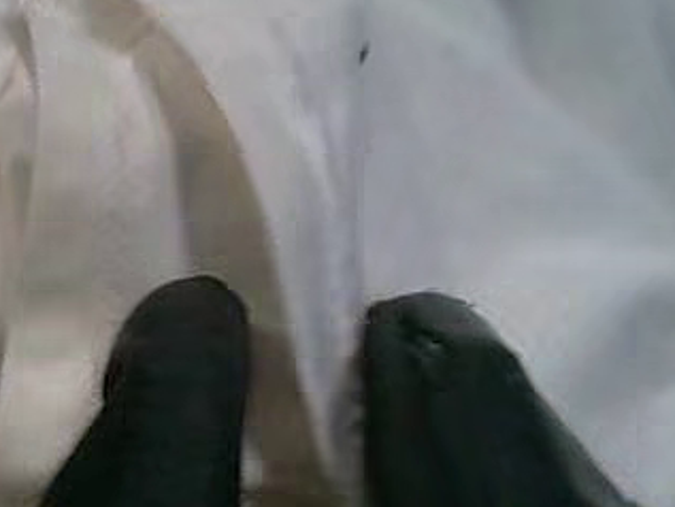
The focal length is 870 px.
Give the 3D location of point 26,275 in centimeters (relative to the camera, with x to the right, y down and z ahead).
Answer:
(-3.9, 0.3, 10.6)

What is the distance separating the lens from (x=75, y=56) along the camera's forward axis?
118mm

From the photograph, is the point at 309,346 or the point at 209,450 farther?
the point at 309,346

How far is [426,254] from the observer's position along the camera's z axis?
0.354 ft

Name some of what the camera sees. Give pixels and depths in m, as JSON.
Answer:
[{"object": "white shirt", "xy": [250, 128], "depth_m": 0.099}]

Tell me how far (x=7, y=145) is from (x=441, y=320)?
3.05 inches

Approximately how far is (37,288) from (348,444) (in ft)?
0.143

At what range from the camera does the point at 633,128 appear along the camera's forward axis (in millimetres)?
137

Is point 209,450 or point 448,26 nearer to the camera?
point 209,450

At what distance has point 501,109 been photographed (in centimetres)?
12.4

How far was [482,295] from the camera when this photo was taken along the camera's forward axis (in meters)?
0.109

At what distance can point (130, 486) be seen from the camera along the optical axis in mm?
64

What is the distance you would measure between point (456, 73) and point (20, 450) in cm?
7.6

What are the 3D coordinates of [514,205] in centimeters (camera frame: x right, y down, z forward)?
(2.3, -0.6, 11.9)

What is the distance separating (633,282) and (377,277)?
1.52 inches

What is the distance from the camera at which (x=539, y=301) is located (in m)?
0.111

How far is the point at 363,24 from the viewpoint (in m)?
0.115

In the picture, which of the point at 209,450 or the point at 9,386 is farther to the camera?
the point at 9,386
